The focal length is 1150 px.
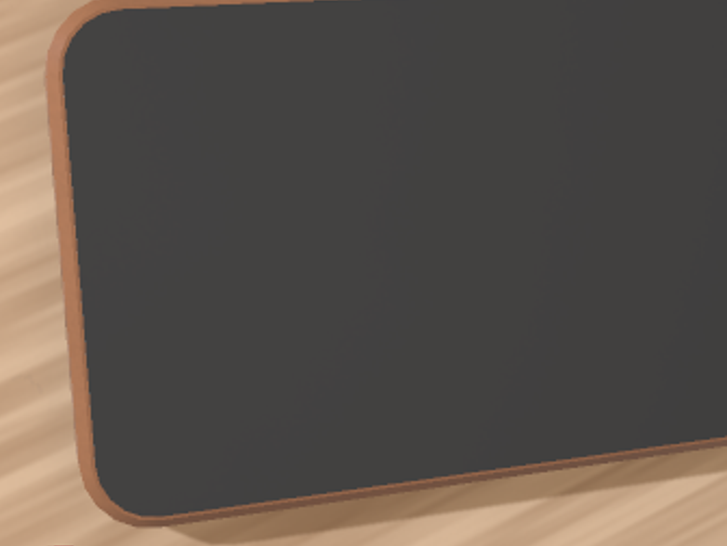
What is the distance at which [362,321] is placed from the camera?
0.156m

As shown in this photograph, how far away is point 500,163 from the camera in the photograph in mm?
160

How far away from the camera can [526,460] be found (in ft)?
0.545

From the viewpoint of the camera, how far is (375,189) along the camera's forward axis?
155 mm

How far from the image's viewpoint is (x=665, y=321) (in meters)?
0.170

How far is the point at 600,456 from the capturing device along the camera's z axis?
17.0 centimetres

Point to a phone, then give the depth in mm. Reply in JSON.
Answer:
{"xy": [496, 226], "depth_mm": 161}

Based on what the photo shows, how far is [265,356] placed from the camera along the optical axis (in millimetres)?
153
